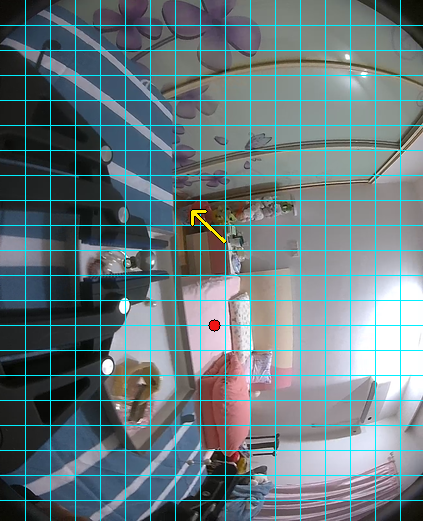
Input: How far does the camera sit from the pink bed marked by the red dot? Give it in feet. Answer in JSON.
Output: {"estimate_ft": 4.5}
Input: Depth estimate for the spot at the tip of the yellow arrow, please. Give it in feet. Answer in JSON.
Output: {"estimate_ft": 6.2}
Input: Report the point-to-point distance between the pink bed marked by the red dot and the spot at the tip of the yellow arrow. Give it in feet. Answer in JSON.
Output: {"estimate_ft": 3.5}
